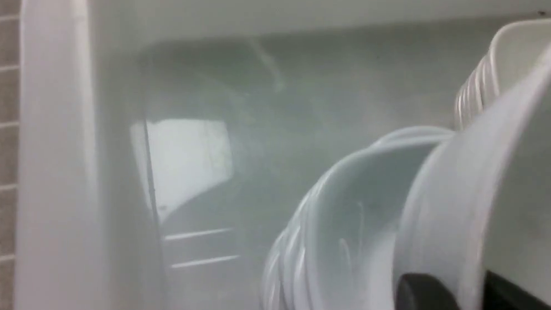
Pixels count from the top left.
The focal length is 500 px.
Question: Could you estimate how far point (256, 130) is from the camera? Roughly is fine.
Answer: approx. 37 cm

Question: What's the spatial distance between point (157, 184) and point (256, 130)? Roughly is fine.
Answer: approx. 8 cm

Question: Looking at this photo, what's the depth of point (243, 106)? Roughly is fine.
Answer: approx. 38 cm

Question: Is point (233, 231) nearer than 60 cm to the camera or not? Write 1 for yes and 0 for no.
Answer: 1

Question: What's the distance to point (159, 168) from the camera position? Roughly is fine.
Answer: approx. 35 cm

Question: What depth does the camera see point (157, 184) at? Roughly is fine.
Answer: approx. 34 cm

